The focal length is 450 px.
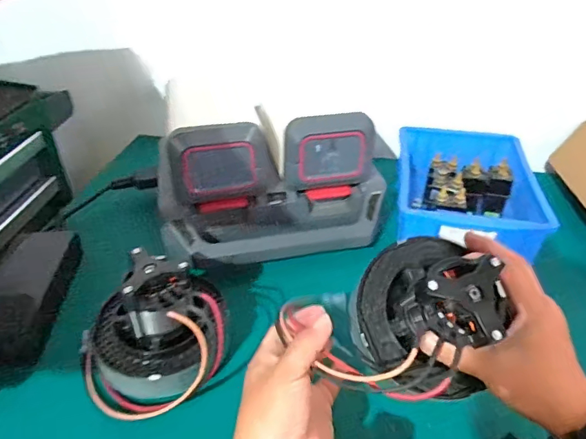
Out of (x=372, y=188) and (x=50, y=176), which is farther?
(x=50, y=176)

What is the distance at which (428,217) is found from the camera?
1.783 feet

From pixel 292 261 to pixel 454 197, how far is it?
0.700 feet

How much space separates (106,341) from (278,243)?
0.221m

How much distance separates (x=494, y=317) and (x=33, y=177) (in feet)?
2.177

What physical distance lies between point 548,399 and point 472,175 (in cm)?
37.3

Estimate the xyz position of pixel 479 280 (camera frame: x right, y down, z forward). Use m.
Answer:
(0.127, 0.041, 0.307)

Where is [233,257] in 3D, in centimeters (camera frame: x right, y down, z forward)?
(-7.0, 4.5, 53.1)

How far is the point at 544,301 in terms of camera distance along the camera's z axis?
312 millimetres

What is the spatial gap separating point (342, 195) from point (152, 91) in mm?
451

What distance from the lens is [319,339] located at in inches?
12.29

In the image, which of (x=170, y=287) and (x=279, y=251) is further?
(x=279, y=251)

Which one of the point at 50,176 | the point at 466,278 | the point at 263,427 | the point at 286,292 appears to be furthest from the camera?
the point at 50,176

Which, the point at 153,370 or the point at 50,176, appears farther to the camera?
the point at 50,176

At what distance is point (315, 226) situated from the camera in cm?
56.8

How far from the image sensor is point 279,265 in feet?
1.855

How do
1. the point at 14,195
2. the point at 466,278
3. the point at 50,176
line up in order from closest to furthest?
the point at 466,278
the point at 14,195
the point at 50,176

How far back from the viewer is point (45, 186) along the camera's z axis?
697mm

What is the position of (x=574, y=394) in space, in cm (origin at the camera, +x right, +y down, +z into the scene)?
(17.8, 11.1, 28.7)

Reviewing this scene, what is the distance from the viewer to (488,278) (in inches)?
12.14

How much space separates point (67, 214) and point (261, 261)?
0.277 metres

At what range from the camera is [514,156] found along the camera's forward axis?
0.647 meters

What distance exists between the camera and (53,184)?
2.331 feet
